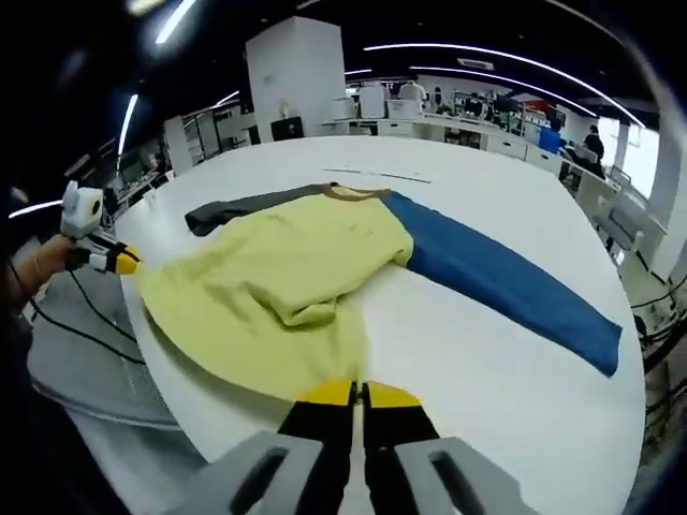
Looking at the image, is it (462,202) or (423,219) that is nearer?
(423,219)

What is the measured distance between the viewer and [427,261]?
25.3 cm

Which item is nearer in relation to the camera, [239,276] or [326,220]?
[239,276]

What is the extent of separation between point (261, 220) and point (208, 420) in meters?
0.318

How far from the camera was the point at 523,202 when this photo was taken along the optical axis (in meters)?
0.387

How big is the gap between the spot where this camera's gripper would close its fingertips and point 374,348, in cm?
5.8

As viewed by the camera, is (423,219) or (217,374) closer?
(217,374)

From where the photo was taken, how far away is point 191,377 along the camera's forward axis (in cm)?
16.4

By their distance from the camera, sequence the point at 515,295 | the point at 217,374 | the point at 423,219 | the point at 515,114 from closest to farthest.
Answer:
the point at 217,374 < the point at 515,295 < the point at 423,219 < the point at 515,114

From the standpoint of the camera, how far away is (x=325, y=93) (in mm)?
2321

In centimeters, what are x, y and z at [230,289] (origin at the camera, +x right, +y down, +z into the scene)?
(-13.1, 1.4, 21.3)

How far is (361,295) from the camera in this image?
0.230 meters

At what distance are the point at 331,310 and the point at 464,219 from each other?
27.0cm

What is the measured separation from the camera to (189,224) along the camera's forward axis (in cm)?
39.0

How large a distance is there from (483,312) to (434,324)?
5.7 cm

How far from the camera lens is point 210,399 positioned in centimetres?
14.9

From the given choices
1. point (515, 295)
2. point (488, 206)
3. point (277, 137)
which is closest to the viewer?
point (515, 295)

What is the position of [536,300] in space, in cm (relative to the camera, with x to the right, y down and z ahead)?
(20.4, 2.8, 19.5)

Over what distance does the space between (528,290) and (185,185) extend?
1.305 metres

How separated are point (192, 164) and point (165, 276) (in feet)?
21.183

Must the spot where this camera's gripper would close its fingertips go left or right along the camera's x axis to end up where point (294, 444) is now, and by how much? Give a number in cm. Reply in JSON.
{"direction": "left", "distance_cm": 3.0}

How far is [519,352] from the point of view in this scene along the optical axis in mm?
161

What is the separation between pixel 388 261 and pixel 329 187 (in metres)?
0.263

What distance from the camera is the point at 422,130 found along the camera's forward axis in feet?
6.974

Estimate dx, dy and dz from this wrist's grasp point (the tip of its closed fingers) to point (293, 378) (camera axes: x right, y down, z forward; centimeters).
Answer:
(-5.5, 1.8, 2.0)

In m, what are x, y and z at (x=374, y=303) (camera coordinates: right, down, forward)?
(0.019, 0.027, 0.222)

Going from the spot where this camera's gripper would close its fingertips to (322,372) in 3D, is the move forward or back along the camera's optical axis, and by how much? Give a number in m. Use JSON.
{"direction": "forward", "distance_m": 0.026}
